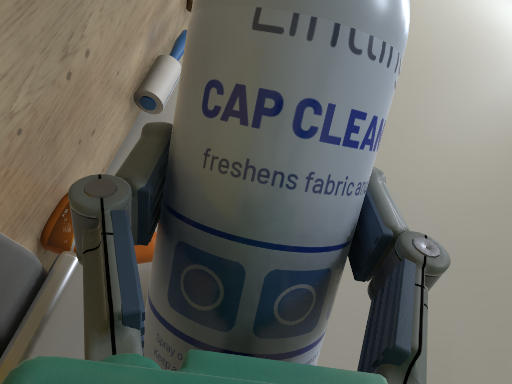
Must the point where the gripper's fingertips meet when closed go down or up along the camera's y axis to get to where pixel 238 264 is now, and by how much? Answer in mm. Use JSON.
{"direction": "down", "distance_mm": 24}

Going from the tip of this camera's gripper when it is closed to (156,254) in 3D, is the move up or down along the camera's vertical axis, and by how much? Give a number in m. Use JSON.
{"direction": "down", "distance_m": 0.025}

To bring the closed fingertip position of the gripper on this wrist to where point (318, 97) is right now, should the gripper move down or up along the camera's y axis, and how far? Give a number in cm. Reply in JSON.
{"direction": "up", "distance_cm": 1.9}

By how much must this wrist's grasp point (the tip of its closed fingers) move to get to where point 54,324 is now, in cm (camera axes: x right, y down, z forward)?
(-12.5, 8.4, 7.7)

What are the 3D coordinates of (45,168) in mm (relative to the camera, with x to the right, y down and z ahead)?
(-221, -25, 353)

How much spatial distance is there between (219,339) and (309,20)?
0.087m

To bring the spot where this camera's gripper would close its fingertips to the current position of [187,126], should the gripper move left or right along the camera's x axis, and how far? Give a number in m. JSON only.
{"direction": "left", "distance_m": 0.022}

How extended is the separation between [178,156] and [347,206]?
51mm

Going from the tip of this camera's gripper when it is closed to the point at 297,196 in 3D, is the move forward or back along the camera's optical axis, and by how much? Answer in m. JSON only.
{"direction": "back", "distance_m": 0.039}

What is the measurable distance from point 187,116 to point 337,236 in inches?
2.17

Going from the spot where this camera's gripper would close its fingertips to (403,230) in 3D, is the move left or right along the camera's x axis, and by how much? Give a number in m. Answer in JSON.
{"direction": "right", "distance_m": 0.042}

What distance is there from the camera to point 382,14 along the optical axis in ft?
0.270

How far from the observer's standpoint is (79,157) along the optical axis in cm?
43.1

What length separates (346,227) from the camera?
10.0 cm

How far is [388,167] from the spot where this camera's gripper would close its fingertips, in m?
0.733

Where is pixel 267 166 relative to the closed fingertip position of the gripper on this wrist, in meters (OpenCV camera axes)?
(0.000, -0.002, -0.042)

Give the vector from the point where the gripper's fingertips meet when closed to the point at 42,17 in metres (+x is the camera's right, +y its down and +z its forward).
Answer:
(-0.170, -0.133, 0.136)

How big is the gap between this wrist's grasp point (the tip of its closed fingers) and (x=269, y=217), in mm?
40

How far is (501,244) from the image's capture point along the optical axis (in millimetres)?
778

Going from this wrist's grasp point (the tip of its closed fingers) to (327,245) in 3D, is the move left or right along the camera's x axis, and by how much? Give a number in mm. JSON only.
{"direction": "right", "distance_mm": 18}
